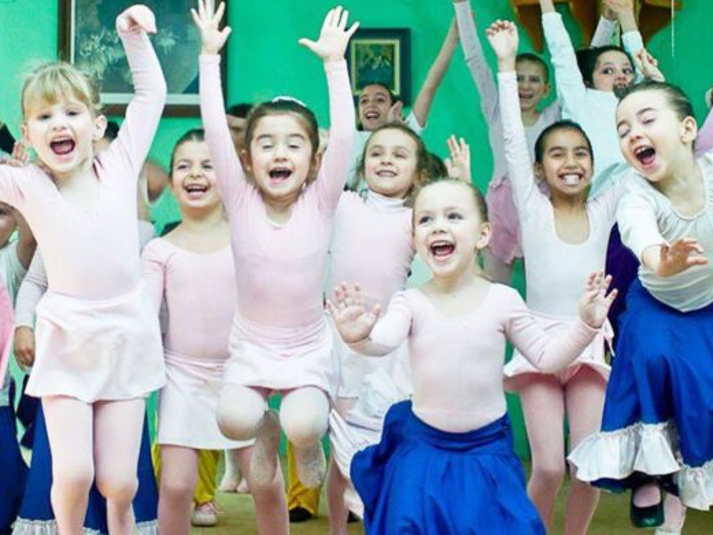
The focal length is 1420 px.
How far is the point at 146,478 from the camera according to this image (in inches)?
148

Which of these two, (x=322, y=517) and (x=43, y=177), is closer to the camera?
(x=43, y=177)

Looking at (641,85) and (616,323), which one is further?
(616,323)

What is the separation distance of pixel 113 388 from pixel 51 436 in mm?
175

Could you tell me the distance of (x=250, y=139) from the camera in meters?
3.51

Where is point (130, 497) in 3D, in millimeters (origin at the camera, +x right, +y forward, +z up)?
(-520, 3260, -529)

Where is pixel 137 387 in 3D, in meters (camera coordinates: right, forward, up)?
(-0.50, 3.22, -0.27)

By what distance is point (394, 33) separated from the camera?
19.0 feet

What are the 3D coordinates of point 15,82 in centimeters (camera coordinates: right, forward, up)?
(-135, 562, 73)

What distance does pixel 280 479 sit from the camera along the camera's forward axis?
11.6 ft

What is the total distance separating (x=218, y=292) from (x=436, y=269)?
26.8 inches

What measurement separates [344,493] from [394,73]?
2.37 metres

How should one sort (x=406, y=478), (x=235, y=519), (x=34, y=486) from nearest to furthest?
(x=406, y=478) < (x=34, y=486) < (x=235, y=519)

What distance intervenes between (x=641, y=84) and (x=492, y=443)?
3.05ft

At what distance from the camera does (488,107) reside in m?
4.92

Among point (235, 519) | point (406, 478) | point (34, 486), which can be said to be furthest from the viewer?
point (235, 519)

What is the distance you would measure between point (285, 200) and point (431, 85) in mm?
1568

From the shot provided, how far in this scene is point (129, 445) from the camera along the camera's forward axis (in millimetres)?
3227

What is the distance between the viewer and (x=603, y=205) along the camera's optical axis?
3.80 m

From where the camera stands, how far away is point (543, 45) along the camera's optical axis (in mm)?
5813

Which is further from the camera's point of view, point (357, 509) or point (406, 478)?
point (357, 509)

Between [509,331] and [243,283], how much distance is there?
67 centimetres

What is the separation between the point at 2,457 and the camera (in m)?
3.80
